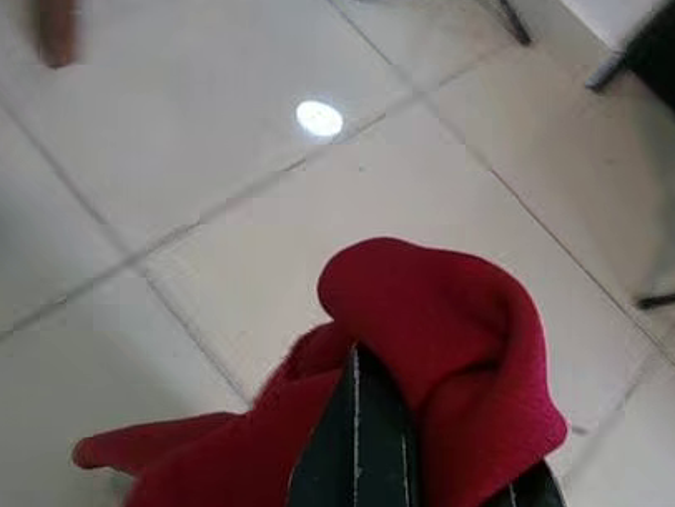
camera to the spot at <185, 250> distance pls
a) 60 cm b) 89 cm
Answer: b)
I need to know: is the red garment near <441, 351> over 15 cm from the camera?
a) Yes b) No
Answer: b)
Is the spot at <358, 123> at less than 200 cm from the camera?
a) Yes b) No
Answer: a)
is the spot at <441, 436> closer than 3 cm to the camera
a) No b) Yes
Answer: a)
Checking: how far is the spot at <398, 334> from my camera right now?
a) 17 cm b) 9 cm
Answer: b)
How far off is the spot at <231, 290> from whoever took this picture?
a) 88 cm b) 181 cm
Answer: a)
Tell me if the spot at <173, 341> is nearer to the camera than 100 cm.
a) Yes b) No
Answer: a)
